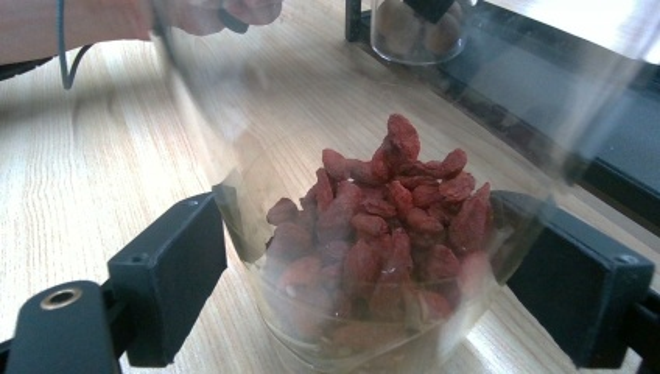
distance from camera to the surface at 643,142? Report lengths in metres.
Answer: 0.156 meters.
Find the distance between the surface at 98,86 and the camera. Report lengths in metres.
Answer: 0.250 meters.
Going by depth from the camera, is the surface at 80,130 the nearer one relative to the surface at 108,184? Yes or no?
Answer: No.
Roughly how far is the surface at 108,184 from the surface at 643,142 in the actual scene? Report lengths in metres.
Answer: 0.262 meters.
